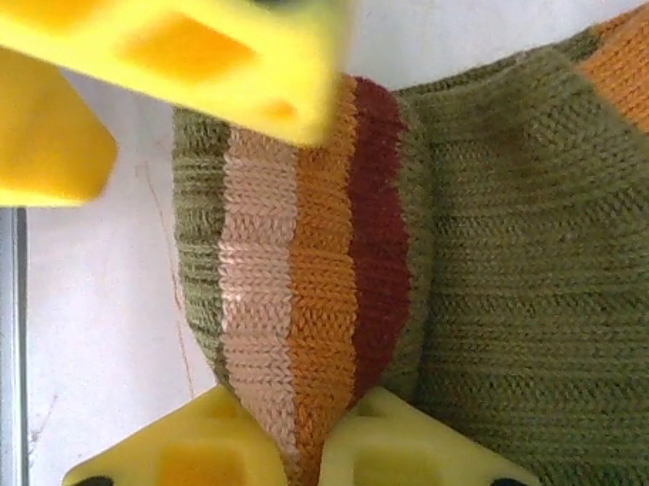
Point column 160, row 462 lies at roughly 2.6 inches from the camera.
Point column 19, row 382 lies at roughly 5.9 inches from the camera.
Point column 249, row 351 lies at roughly 2.9 inches from the camera.
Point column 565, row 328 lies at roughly 3.5 inches from the camera.
